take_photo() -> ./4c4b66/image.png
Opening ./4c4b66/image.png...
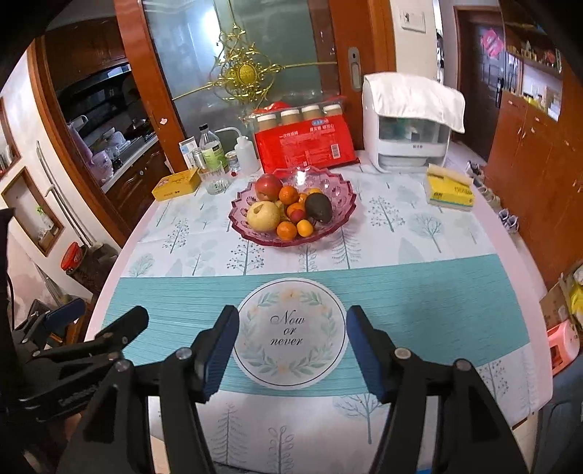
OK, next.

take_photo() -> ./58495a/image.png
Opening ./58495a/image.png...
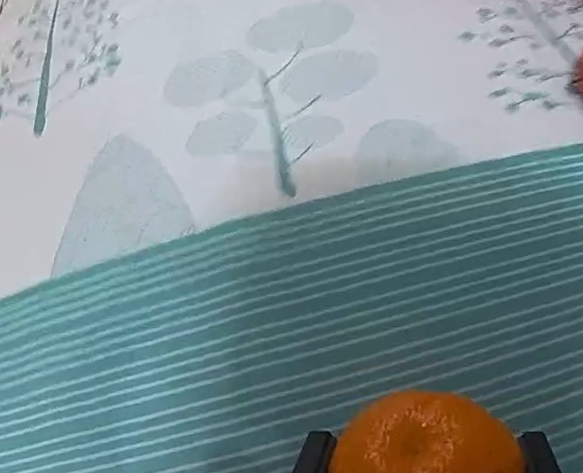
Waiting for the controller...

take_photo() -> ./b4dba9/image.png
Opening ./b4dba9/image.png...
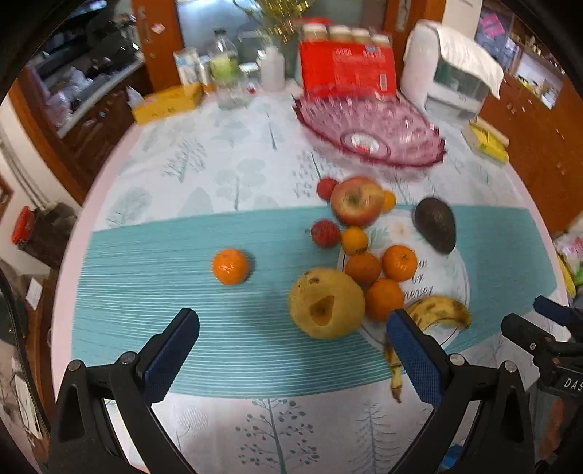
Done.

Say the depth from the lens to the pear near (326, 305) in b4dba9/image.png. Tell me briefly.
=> 18.6 centimetres.
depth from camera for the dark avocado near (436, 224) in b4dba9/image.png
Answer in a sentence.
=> That's 24.5 centimetres.
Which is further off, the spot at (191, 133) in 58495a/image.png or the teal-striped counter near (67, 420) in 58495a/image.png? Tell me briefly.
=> The spot at (191, 133) in 58495a/image.png, by depth.
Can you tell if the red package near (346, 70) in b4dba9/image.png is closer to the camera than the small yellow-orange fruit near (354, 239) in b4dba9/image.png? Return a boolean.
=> False
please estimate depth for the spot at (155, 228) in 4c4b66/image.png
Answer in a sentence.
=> It's 61.4 centimetres away.
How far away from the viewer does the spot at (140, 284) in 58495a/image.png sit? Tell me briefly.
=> Estimated at 17.3 centimetres.
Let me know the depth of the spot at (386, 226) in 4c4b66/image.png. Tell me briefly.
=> Roughly 47.1 centimetres.
